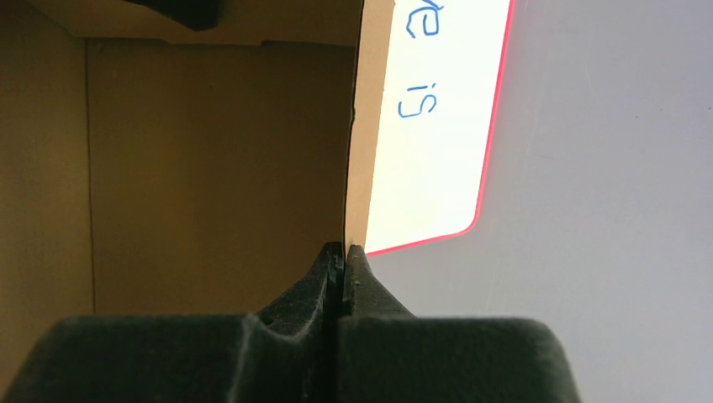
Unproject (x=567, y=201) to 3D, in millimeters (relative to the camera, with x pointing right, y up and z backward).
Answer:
(267, 2, -463)

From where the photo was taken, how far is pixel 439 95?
0.411 m

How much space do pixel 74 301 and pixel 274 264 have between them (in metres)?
0.125

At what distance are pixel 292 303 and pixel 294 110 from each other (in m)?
0.125

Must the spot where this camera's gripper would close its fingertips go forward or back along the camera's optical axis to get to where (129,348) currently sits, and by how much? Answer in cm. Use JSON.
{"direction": "back", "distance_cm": 11.8}

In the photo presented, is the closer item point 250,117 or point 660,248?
point 250,117

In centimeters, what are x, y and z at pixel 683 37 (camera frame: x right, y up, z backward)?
(32.5, 16.7, -36.2)

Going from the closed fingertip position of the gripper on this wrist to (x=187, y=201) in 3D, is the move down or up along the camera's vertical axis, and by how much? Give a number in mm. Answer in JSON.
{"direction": "up", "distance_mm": 20}

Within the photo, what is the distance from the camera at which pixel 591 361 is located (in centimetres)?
51.6

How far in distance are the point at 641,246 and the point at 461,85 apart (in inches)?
11.51

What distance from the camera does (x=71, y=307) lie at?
0.213 metres

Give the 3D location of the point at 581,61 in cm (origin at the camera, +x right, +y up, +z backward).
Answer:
(25.5, 16.3, -41.3)

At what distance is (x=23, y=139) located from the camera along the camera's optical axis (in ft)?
0.602

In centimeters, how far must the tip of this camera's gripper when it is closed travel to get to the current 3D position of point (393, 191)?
29.5

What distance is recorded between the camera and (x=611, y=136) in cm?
41.7

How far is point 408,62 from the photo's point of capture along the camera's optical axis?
380 millimetres

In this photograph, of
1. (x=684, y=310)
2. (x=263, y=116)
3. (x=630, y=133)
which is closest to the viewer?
(x=263, y=116)

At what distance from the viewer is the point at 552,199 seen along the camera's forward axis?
1.551ft

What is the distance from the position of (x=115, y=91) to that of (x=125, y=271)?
10.3 centimetres

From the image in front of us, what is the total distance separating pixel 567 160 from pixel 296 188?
39.3 cm

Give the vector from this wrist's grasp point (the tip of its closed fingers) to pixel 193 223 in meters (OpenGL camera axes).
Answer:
(-0.087, 0.008, -0.055)

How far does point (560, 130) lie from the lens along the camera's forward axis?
44.4 centimetres

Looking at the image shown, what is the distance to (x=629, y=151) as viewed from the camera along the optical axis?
1.353 feet

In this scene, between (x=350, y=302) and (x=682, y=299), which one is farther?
(x=682, y=299)

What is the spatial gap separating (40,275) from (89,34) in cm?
13.3

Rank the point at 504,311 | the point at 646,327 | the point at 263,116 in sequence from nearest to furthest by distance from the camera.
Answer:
the point at 263,116
the point at 646,327
the point at 504,311

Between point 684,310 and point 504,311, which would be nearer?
point 684,310
